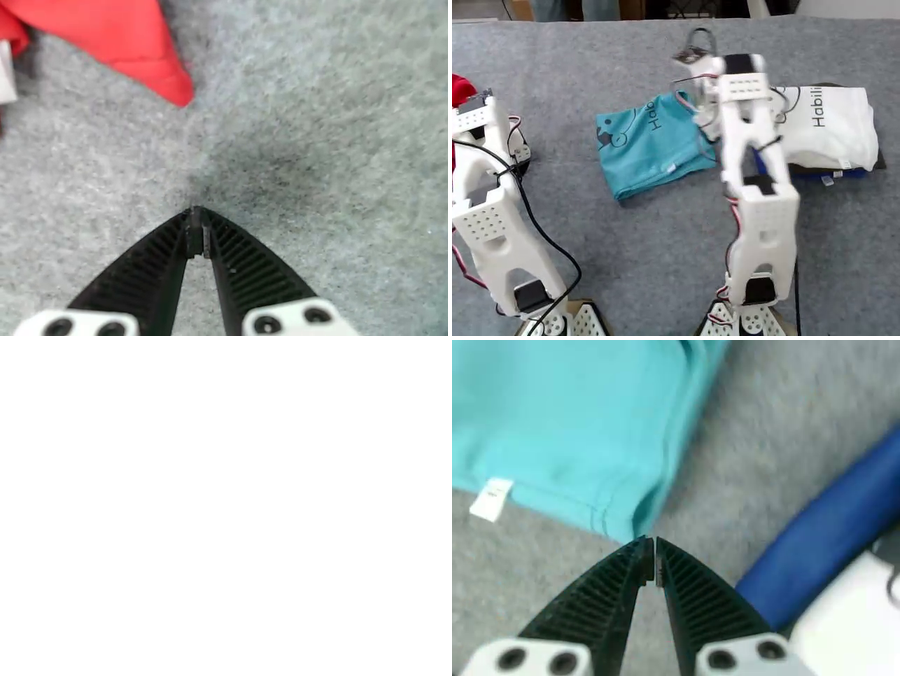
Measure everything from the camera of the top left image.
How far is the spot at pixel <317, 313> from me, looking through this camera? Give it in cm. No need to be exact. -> 8 cm
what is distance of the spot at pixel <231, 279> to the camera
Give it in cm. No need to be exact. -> 9 cm
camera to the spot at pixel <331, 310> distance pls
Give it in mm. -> 75 mm
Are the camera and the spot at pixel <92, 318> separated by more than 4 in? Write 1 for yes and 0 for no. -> 0
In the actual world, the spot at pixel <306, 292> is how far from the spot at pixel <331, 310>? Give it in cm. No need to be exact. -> 1 cm
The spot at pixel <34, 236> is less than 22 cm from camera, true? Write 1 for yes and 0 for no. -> 1
